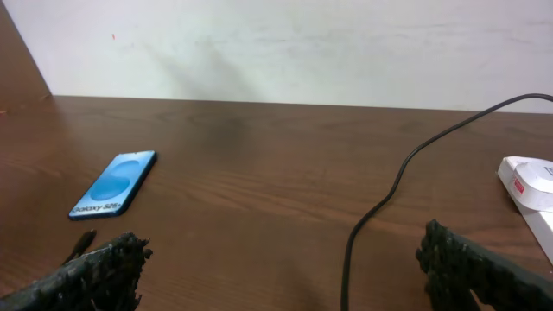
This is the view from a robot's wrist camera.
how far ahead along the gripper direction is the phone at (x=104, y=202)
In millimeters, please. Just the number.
245
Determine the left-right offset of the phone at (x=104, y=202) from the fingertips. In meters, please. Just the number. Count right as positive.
-0.233
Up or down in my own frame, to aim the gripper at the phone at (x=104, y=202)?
down
